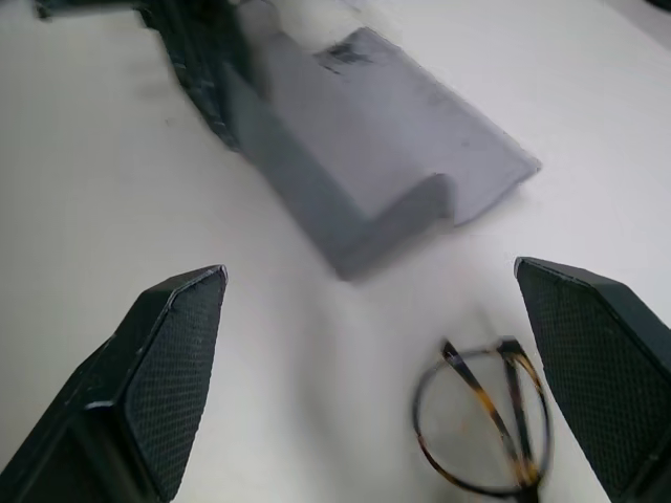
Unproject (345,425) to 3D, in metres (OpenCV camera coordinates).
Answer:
(0.006, 0.065, 0.152)

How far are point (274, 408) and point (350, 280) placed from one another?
2.49 inches

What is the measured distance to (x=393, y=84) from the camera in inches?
10.25

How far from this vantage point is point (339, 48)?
0.276m

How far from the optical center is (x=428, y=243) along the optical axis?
0.659 feet

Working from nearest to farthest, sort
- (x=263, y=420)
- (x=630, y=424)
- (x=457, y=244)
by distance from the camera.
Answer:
(x=630, y=424), (x=263, y=420), (x=457, y=244)

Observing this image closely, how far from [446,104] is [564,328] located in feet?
0.684

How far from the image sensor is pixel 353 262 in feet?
0.619

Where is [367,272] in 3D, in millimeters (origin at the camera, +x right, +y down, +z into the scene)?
(17, 10, 188)

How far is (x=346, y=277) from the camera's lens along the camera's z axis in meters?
0.185

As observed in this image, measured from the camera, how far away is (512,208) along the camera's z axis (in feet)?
0.729

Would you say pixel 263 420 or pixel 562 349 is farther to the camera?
pixel 263 420

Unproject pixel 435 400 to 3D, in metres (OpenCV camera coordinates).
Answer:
(0.041, 0.058, 0.161)

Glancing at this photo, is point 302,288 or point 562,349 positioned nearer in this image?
point 562,349

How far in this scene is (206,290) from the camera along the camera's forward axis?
0.289ft

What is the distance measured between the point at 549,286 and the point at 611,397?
26 millimetres

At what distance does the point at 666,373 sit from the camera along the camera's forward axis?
5.8cm

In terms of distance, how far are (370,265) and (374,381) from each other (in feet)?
0.173

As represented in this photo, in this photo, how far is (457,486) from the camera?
0.145 metres

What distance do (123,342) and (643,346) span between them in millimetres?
79

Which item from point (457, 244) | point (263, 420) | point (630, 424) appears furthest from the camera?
point (457, 244)

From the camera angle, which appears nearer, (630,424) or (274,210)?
(630,424)

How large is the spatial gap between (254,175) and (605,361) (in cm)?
16.5
